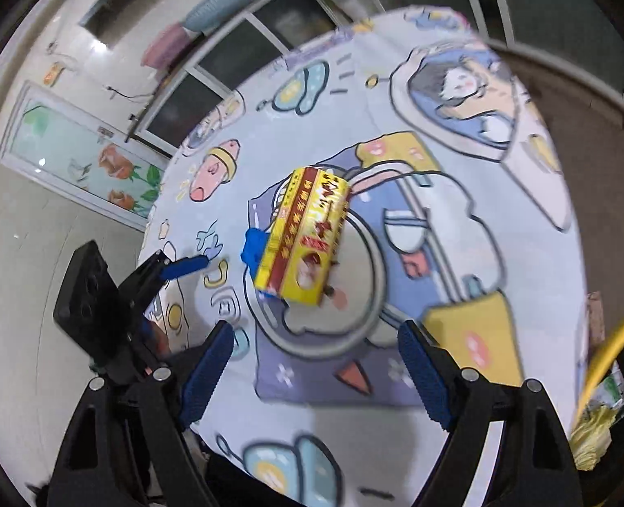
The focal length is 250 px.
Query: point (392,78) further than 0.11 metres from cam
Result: yes
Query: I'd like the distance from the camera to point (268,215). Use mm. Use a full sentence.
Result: The depth of point (268,215) is 307 millimetres.
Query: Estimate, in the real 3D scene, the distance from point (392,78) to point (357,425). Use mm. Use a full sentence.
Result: The 3D distance between point (392,78) and point (357,425) comes to 394 millimetres.
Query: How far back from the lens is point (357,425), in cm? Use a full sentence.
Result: Point (357,425) sits 16.4 centimetres from the camera.
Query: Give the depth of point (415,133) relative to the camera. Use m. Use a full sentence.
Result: Point (415,133) lies at roughly 0.223 metres from the camera.
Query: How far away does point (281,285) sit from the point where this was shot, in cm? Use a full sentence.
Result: Relative to the camera, point (281,285) sits at a depth of 20.5 centimetres.
